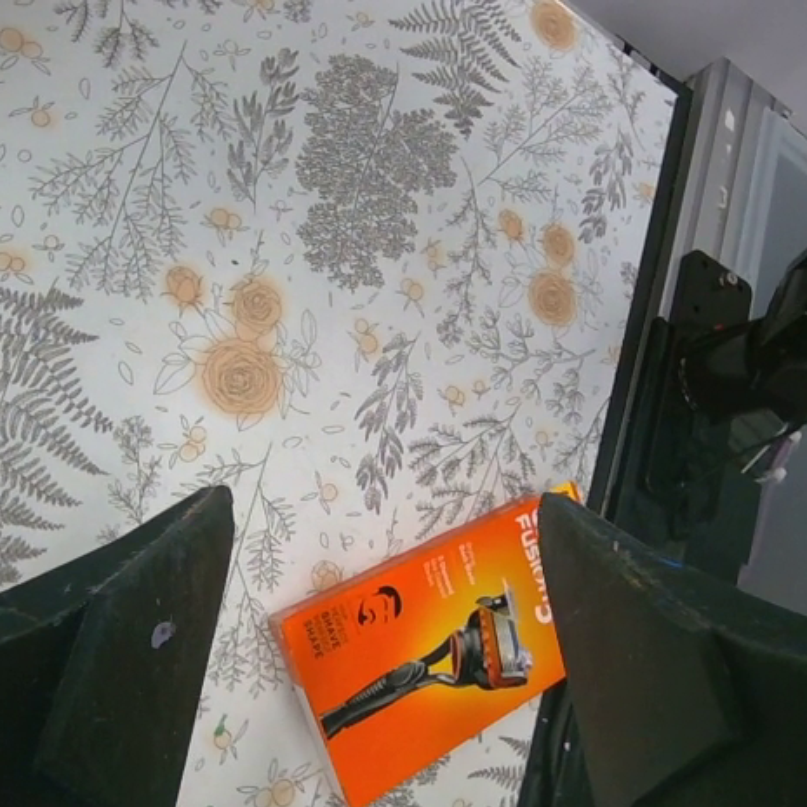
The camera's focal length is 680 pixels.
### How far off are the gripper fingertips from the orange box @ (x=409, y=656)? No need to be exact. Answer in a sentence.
From the fingertips, the distance to the orange box comes to 226 mm.

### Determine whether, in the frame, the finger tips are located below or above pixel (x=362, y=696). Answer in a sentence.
The finger tips appear above pixel (x=362, y=696) in the frame.

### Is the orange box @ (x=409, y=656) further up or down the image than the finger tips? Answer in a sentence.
The orange box @ (x=409, y=656) is further down in the image.

